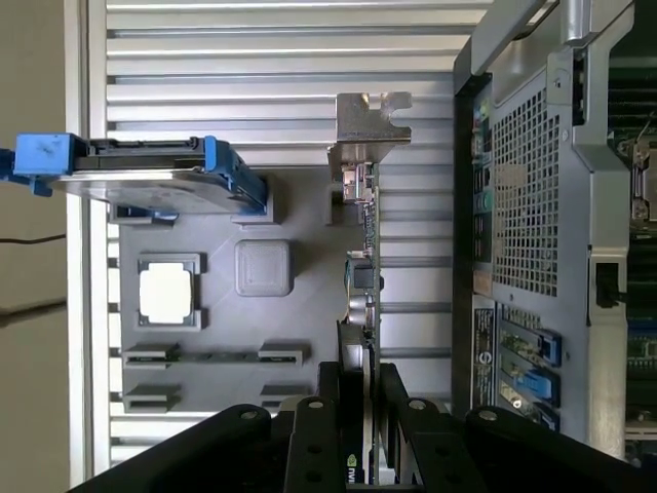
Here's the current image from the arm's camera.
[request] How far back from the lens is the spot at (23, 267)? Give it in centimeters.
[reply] 115.8 cm
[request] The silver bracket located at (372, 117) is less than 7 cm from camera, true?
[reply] no
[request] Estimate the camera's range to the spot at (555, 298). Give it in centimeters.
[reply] 20.3 cm
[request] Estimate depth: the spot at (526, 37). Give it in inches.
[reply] 10.5 in
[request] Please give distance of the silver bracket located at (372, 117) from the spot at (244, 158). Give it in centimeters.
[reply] 22.2 cm
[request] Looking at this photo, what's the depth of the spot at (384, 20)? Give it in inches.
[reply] 13.5 in
